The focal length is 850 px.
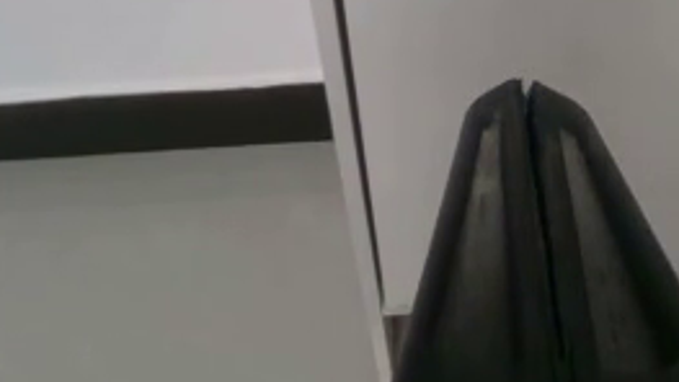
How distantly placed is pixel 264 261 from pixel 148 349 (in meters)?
0.102

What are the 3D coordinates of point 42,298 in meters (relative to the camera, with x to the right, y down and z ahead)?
(-0.217, 0.078, 0.664)

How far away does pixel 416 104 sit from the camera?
1.107 ft

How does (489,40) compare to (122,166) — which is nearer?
(489,40)

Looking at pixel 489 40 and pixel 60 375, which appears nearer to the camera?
pixel 489 40

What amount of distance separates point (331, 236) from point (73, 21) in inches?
9.57

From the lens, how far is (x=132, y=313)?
64.9cm

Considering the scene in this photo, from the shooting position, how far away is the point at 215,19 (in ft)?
2.033

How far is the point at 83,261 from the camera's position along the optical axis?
0.675m

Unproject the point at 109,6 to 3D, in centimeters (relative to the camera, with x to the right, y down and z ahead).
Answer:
(-15.9, -13.1, 61.2)

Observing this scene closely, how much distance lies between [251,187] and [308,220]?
5.6cm

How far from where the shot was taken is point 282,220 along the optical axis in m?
0.674

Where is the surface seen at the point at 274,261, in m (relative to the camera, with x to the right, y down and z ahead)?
(-0.046, 0.053, 0.657)

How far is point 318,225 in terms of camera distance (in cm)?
66.9

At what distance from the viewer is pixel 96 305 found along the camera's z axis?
0.657 metres

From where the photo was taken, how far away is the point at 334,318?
0.629 metres

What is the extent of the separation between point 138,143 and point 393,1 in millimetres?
444

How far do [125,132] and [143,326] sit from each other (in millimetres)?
156

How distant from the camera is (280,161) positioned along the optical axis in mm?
702

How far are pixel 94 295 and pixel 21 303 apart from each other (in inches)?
2.08
